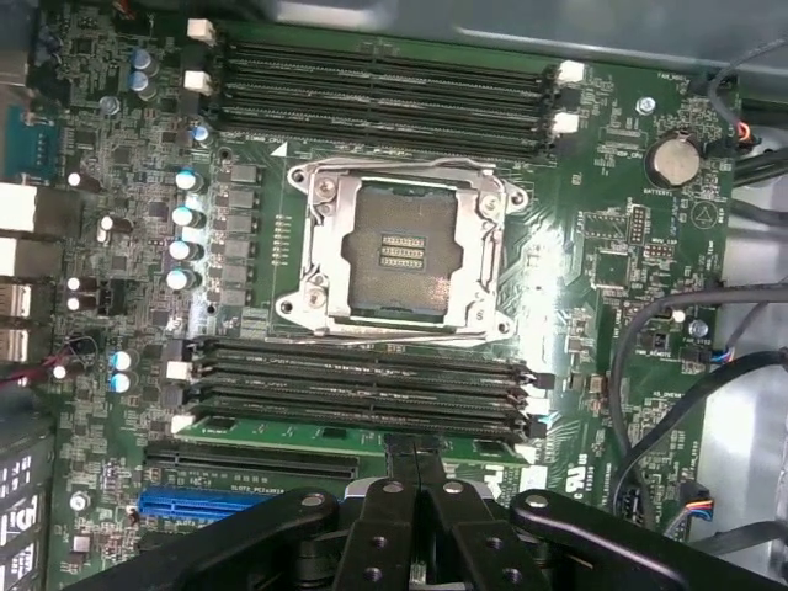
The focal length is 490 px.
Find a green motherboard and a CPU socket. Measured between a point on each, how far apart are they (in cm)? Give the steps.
Green motherboard: at (603, 240), depth ~ 21.3 cm
CPU socket: at (403, 237), depth ~ 20.8 cm
Difference across the image ~ 8.9 cm
Depth difference = 21.3 - 20.8 = 0.5 cm
Distance = sqrt(difference across the image**2 + depth difference**2) = sqrt(8.9**2 + 0.5**2) = 8.9 cm
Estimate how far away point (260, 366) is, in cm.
20.9
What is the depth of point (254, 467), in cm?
20.9
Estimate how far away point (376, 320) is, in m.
0.204
